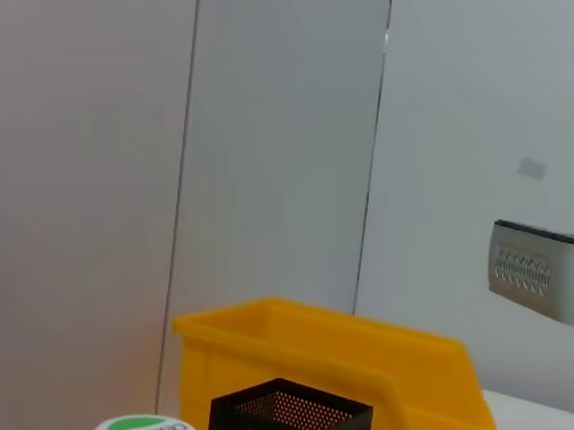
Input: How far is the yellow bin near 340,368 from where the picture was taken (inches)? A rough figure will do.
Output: 21 inches
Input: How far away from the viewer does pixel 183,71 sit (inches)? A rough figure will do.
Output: 26 inches
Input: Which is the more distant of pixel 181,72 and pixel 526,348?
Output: pixel 526,348
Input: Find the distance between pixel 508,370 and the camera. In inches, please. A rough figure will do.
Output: 39 inches
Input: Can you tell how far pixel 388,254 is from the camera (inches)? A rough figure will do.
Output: 41 inches
